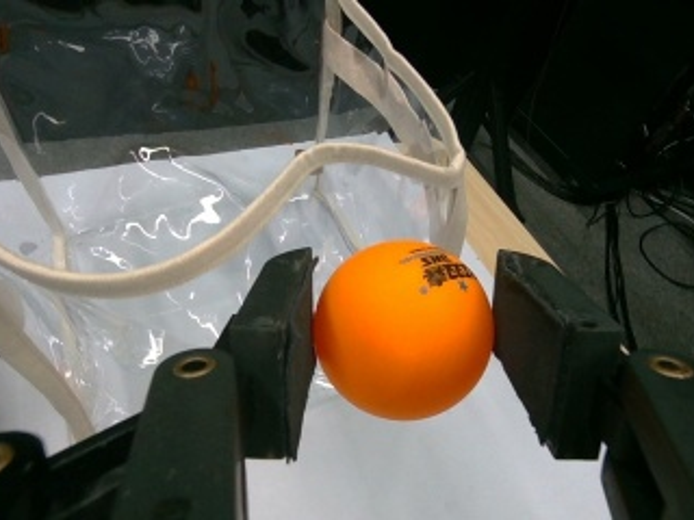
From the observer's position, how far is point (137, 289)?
0.141 meters

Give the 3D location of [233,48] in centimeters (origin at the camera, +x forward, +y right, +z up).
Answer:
(36.3, -8.7, 16.2)

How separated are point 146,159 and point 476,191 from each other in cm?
35.1

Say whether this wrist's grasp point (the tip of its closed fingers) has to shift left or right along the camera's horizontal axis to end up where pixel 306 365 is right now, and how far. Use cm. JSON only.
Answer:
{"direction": "left", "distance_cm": 2.1}

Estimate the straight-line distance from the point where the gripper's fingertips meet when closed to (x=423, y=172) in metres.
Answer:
0.101

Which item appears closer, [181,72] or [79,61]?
[79,61]

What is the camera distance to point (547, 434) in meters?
0.074

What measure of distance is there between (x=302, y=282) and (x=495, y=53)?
56.54 inches

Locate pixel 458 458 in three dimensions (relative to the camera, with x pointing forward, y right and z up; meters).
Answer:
(0.324, 0.078, -0.138)

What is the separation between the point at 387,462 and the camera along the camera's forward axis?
31.6 centimetres

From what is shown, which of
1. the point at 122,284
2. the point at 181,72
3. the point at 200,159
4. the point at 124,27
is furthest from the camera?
the point at 200,159

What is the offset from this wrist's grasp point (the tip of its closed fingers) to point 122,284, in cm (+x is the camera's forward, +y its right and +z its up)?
(2.6, -7.8, -0.1)

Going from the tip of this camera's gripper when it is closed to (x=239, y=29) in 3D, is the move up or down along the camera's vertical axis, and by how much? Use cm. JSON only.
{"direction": "up", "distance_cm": 17.8}

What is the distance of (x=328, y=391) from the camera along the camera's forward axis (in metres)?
0.343

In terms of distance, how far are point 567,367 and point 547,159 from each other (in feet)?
5.455

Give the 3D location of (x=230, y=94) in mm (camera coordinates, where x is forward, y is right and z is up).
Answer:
(399, -97, 139)

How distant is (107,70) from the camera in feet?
1.108

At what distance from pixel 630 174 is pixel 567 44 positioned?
507 mm

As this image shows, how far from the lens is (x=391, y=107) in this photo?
302mm

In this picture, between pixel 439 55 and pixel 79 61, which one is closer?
pixel 79 61

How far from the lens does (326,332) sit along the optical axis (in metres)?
0.087

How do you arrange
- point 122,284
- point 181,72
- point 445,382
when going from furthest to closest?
point 181,72
point 122,284
point 445,382

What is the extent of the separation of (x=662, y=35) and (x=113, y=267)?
1368 mm

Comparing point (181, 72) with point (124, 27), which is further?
point (181, 72)

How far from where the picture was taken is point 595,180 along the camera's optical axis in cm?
148.8

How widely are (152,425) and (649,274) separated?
5.310ft

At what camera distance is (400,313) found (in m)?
0.078
